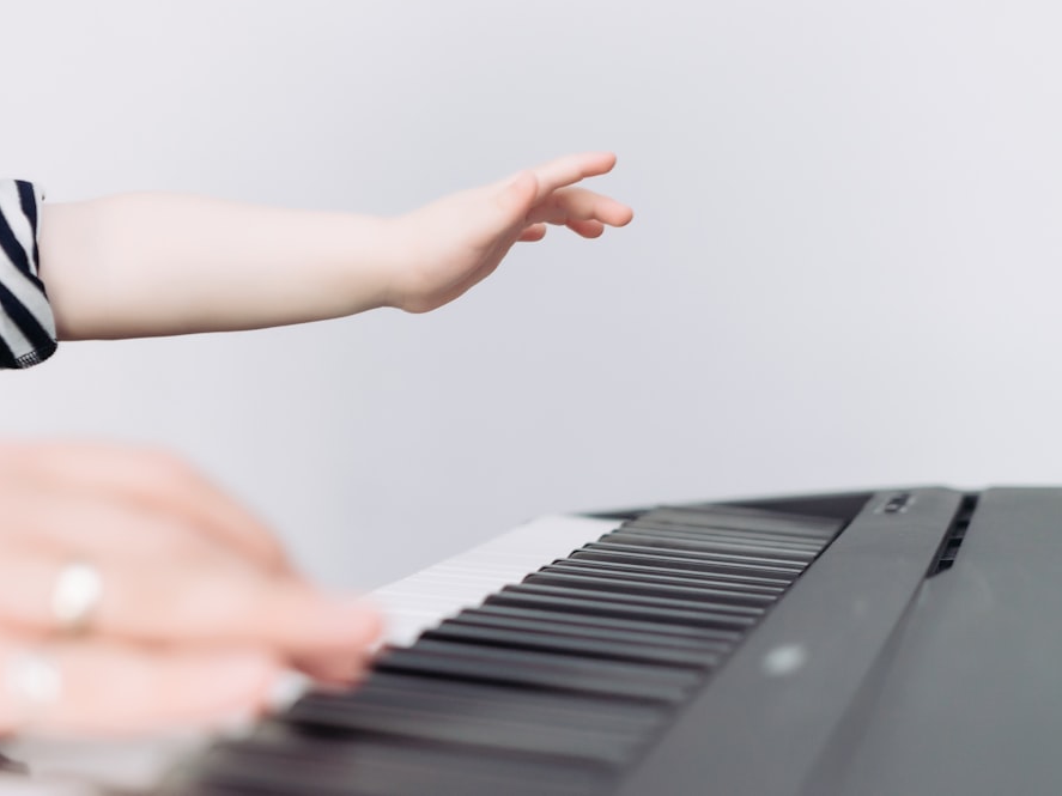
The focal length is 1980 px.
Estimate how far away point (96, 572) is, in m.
0.464
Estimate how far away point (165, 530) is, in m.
0.471
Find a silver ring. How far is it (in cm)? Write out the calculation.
Position in the image: (76, 597)
Edge pixels: (68, 633), (84, 560)
Span in pixels = sqrt((84 - 68)^2 + (633 - 560)^2) = 75 px
Real span ≈ 1.7 cm
Distance from the camera = focal length * real span / span in pixels = 1980 * 1.7 / 75 = 44.9 cm
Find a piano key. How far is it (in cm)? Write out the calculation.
Position in the image: (473, 729)
Edge pixels: (293, 710), (636, 748)
Span in pixels = sqrt((636 - 293)^2 + (748 - 710)^2) = 345 px
Real span ≈ 9.2 cm
Distance from the camera = focal length * real span / span in pixels = 1980 * 9.2 / 345 = 52.8 cm
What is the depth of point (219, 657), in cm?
45.3
